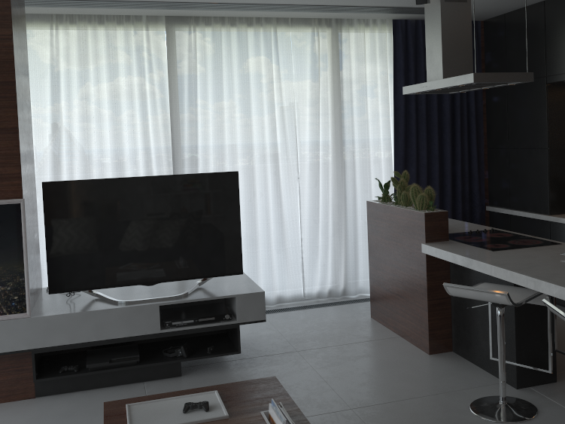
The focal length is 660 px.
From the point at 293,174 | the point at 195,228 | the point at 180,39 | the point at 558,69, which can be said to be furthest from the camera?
the point at 293,174

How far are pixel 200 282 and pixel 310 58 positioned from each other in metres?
2.41

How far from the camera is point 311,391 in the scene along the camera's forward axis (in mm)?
4005

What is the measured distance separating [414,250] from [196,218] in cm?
151

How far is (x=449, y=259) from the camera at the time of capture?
4061 mm

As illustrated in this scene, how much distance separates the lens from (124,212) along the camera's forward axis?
433cm

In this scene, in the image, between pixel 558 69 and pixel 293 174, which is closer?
pixel 558 69

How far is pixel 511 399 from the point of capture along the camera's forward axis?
12.0 feet

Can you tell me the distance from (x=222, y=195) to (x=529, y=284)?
208 centimetres

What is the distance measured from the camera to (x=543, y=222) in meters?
5.58

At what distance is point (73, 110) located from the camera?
5500 mm

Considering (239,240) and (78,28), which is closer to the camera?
(239,240)

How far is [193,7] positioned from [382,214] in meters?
2.18

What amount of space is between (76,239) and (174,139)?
1643mm

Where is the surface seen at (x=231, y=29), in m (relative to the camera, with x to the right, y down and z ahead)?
(-0.45, -1.59, 5.74)

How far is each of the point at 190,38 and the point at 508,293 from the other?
11.3 ft

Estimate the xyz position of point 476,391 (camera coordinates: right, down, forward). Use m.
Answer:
(1.12, 1.03, 3.84)

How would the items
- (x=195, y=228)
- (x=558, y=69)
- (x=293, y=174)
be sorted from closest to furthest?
1. (x=195, y=228)
2. (x=558, y=69)
3. (x=293, y=174)

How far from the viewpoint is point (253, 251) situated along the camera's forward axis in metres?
5.91

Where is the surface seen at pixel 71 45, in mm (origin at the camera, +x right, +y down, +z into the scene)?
(-1720, -1361, 5454)

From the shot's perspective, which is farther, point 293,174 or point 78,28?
point 293,174

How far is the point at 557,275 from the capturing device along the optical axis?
3279mm

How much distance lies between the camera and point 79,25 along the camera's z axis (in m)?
5.39
